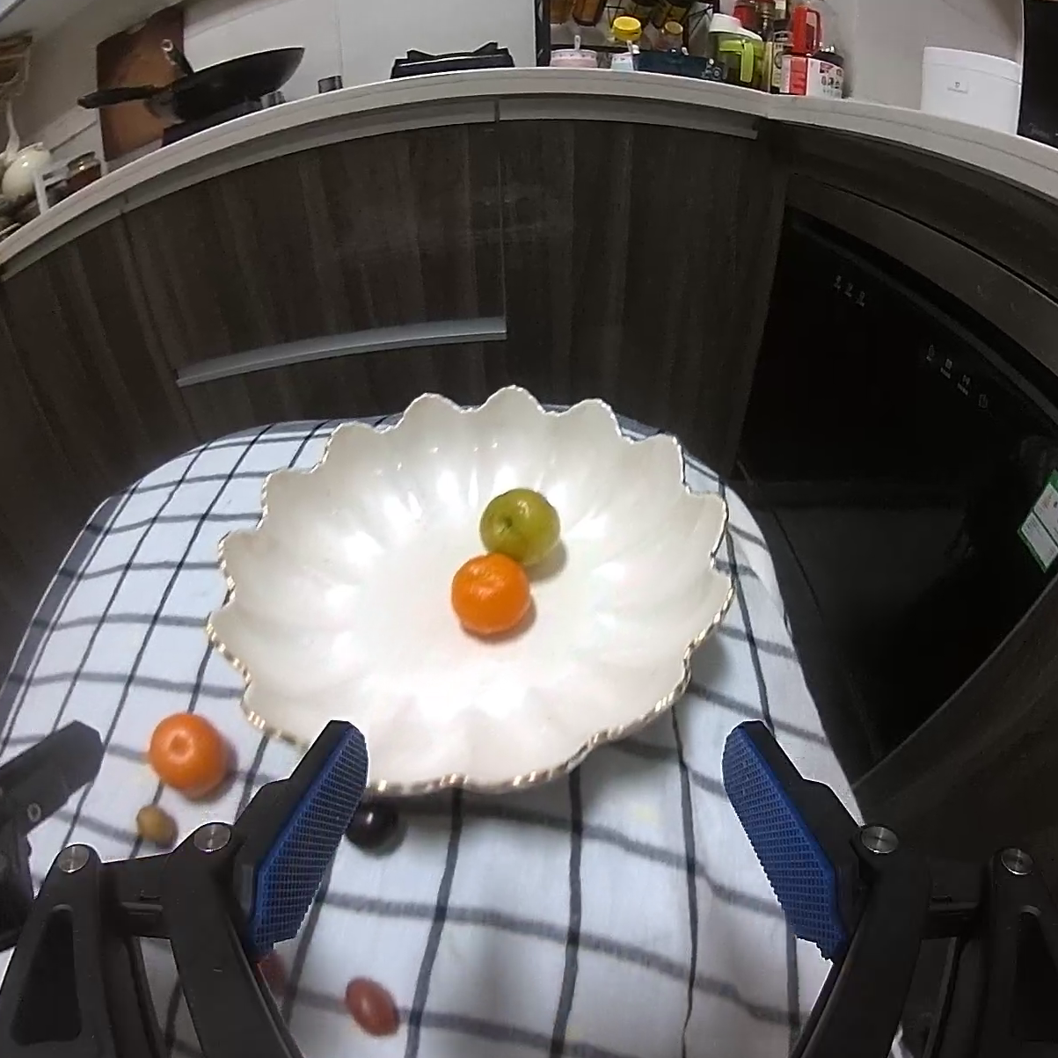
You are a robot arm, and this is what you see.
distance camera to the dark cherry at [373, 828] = 22.1 cm
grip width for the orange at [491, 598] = 4.3 cm
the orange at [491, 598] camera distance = 28.7 cm
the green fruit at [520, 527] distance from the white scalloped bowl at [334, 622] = 12.8 cm
